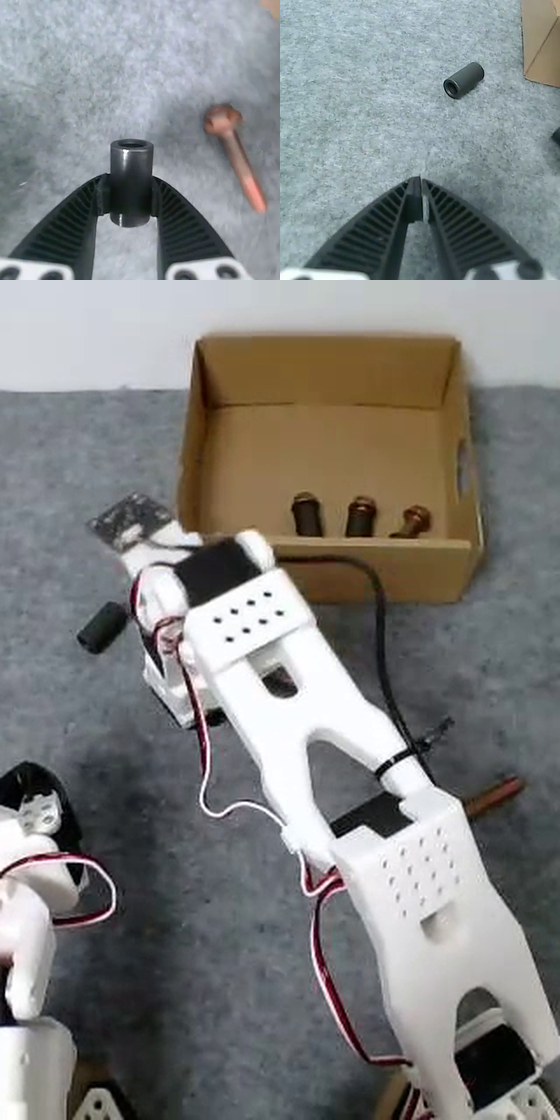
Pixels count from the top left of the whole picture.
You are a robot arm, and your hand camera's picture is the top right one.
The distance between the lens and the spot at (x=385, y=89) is 190 millimetres.
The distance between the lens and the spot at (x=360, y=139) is 172 millimetres.
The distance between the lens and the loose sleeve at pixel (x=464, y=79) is 188 millimetres.
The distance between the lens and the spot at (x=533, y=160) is 177 millimetres.
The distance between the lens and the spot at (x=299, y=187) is 156 millimetres.
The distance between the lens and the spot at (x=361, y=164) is 166 millimetres.
